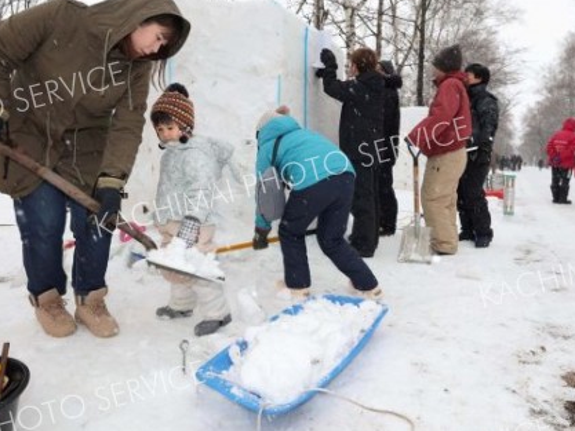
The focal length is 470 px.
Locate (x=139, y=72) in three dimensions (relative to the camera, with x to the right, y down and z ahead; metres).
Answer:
(-0.85, -0.83, 2.68)

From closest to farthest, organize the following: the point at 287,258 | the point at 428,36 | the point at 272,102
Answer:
the point at 287,258 → the point at 272,102 → the point at 428,36

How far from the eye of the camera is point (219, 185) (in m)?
4.45

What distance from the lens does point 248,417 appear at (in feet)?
6.69

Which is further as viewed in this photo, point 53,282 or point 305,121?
point 305,121

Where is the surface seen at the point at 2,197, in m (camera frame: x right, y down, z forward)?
(-5.56, -0.35, 9.18)

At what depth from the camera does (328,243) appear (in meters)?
3.18

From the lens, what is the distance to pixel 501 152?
57469 mm

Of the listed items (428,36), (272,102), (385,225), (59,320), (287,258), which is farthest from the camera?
(428,36)

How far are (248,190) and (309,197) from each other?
1.60 meters

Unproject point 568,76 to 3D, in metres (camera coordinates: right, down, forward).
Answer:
(21.77, -10.78, 35.71)

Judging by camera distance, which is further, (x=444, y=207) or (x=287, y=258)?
(x=444, y=207)

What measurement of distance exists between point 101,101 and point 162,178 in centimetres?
63

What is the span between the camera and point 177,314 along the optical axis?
10.1 feet

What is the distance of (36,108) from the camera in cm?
251

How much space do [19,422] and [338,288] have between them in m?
2.25

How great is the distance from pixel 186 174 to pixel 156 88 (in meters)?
1.85

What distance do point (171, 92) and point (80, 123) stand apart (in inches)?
23.2

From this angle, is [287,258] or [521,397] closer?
[521,397]

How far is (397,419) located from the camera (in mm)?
2001

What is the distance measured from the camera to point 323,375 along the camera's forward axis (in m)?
2.14

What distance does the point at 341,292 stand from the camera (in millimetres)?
3574

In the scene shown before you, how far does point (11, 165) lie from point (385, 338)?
7.44ft
